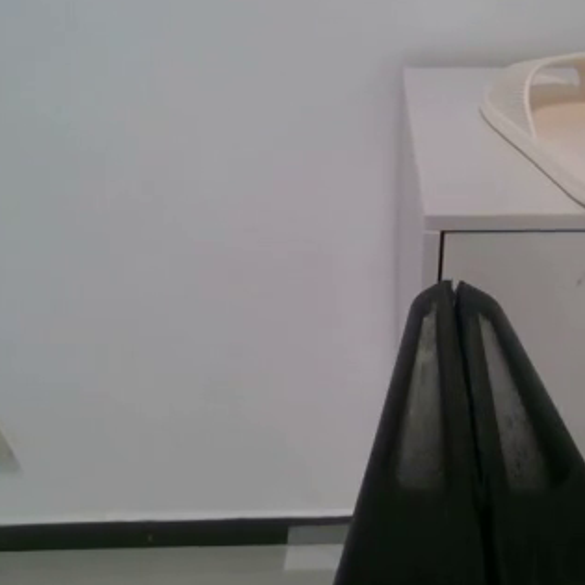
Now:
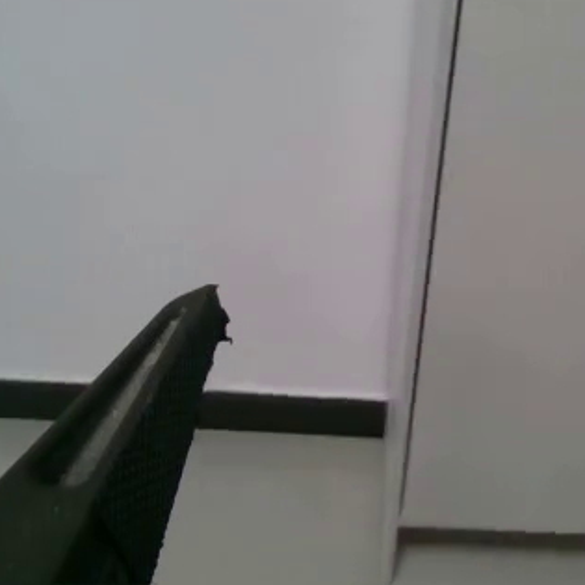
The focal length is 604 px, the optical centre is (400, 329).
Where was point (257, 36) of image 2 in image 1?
[252, 262]
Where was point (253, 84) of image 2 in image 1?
[252, 298]
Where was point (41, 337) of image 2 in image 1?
[74, 489]
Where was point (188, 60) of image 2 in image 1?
[190, 285]
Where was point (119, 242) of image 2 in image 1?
[139, 420]
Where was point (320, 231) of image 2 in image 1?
[322, 401]
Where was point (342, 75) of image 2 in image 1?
[335, 286]
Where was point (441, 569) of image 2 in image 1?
out of view
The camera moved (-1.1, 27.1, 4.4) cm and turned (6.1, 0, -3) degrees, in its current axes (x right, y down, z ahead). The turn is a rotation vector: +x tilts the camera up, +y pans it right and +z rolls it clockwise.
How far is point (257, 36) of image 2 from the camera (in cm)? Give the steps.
Match in image 1: (252, 262)
Lens distortion: small
With the camera's turn undone = (252, 262) rotated by (-6.1, 0, 3) degrees = (255, 319)
Parallax in y = 319 - 36 = 283 px
Pixels from centre = 319 - 329 = -10 px
Depth = (focal length · move down - pixels from centre · move ahead) / parallax = (604 · 27.1 - (-10) · 4.4) / 283 = (16368.4 - (-44)) / 283 = 16412.4 / 283 = 58.0 cm
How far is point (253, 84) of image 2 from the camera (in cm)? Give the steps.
Match in image 1: (252, 298)
Lens distortion: small
With the camera's turn undone = (252, 298) rotated by (-6.1, 0, 3) degrees = (252, 355)
Parallax in y = 355 - 84 = 271 px
Pixels from centre = 355 - 329 = 26 px
Depth = (focal length · move down - pixels from centre · move ahead) / parallax = (604 · 27.1 - 26 · 4.4) / 271 = (16368.4 - 114.4) / 271 = 16254 / 271 = 60.0 cm
